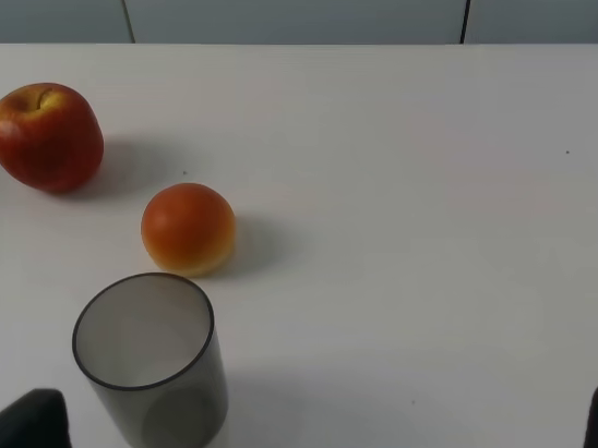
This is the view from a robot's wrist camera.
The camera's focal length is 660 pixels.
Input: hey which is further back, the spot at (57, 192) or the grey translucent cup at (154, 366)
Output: spot at (57, 192)
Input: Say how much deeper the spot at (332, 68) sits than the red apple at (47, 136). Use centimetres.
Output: 14
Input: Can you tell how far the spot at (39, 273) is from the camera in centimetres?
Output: 47
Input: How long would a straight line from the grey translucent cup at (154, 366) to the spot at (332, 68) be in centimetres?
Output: 34
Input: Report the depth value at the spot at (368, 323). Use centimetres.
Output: 44
